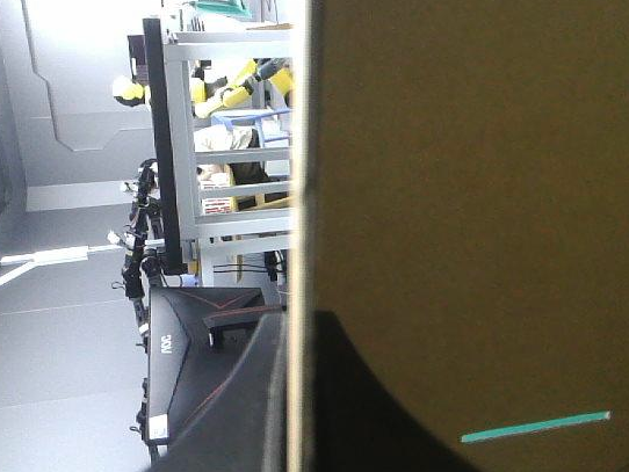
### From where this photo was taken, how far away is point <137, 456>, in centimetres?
About 283.7 centimetres.

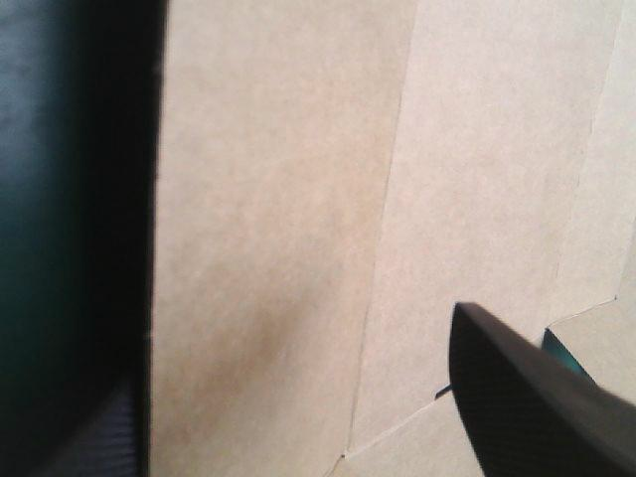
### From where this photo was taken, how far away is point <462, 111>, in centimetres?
About 18.0 centimetres.

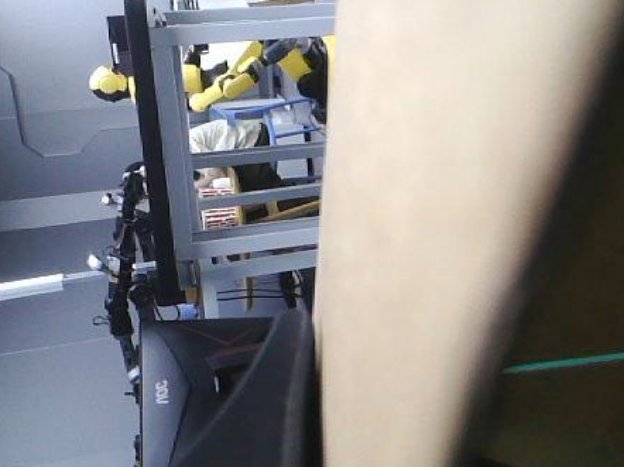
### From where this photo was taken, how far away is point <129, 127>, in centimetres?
About 502.7 centimetres.

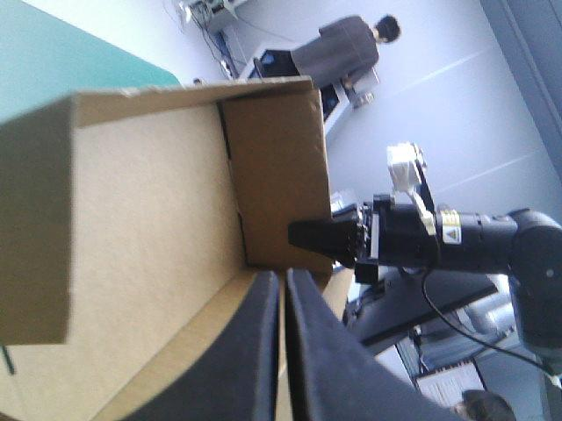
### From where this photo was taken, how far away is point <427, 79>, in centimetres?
About 290.8 centimetres.

